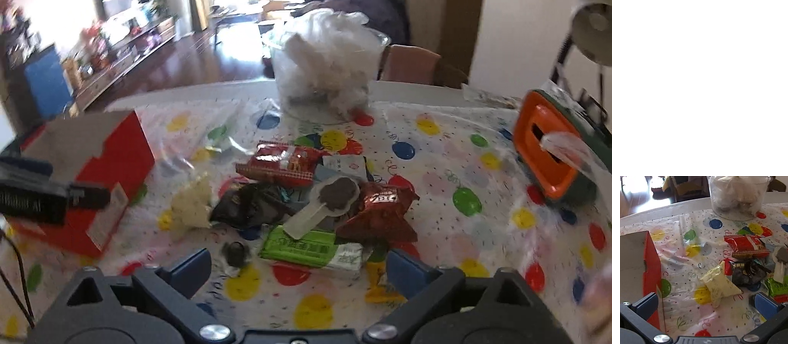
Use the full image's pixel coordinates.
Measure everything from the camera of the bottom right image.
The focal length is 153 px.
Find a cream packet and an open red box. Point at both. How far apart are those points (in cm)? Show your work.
Cream packet: pixel (721, 286), depth: about 29.5 cm
Open red box: pixel (650, 260), depth: about 29.0 cm
Gap in the image plane: about 14.9 cm
Depth gap = 29.5 - 29.0 = 0.5 cm
Straight-line distance = sqrt(gap in the image plane^2 + depth gap^2) = sqrt(14.9^2 + 0.5^2) = 14.9 cm
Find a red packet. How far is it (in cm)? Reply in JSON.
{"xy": [747, 246], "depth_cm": 36.0}
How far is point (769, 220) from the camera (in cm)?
50.5
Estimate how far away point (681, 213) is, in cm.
54.7
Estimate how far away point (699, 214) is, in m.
0.536
